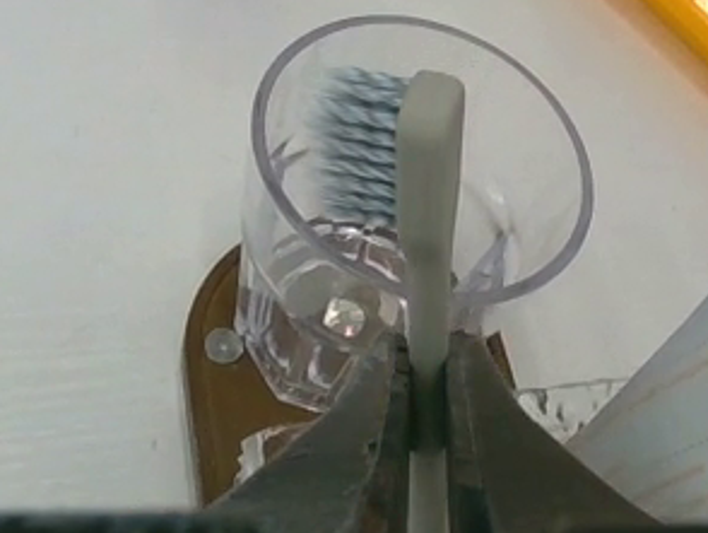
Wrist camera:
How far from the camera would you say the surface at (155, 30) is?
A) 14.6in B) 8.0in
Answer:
A
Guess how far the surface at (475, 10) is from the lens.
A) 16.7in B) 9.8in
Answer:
A
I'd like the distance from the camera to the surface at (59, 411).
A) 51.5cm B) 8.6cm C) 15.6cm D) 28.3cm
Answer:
D
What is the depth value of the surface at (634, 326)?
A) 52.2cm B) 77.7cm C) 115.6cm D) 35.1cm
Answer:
D
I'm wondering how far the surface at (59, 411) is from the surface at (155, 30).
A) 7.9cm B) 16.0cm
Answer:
B
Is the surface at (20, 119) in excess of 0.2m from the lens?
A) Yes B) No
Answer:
A
